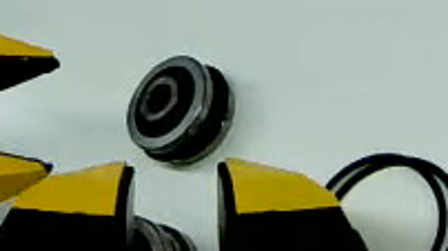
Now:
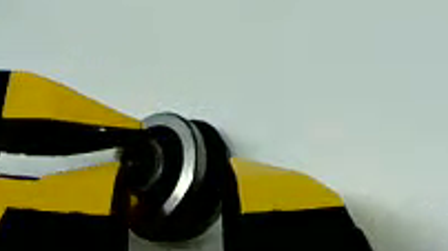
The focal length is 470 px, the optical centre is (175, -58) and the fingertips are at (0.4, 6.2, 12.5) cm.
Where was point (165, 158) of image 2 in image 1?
[177, 92]
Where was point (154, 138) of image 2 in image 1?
[168, 75]
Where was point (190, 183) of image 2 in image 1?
[198, 114]
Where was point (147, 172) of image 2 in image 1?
[158, 104]
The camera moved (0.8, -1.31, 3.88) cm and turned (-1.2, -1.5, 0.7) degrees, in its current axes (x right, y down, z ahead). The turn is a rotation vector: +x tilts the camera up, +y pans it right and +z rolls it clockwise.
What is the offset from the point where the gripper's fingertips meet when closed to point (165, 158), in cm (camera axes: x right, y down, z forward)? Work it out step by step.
Same point in image 1: (177, 92)
Lens distortion: too large to triangulate
Estimated depth ~ 13.3 cm
Right of the camera ~ -0.3 cm
Down from the camera ~ 6.6 cm
Offset = (right, down, depth) - fingertips = (-0.3, 6.6, 13.3) - (0.4, 6.2, 12.5) = (-0.7, 0.4, 0.8) cm
Is that point where the fingertips would close? maybe
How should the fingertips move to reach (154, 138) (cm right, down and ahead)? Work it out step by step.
Same point in image 1: (168, 75)
Lens distortion: too large to triangulate
Estimated depth ~ 14.0 cm
Right of the camera ~ -0.7 cm
Down from the camera ~ 6.2 cm
Offset = (right, down, depth) - fingertips = (-0.7, 6.2, 14.0) - (0.4, 6.2, 12.5) = (-1.1, 0.0, 1.5) cm
Is that point where the fingertips would close? maybe
